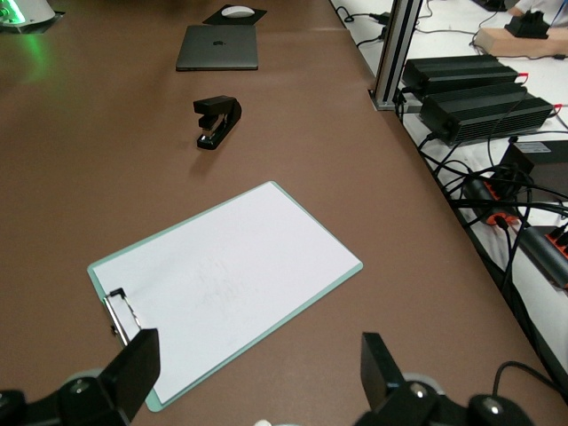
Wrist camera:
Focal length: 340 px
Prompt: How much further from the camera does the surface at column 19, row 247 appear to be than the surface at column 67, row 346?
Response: 0.093 meters

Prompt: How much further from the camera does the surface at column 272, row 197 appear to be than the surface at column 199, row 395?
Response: 0.209 meters

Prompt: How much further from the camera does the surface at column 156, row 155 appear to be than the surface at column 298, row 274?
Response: 0.169 meters

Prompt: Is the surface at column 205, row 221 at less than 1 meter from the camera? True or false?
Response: true

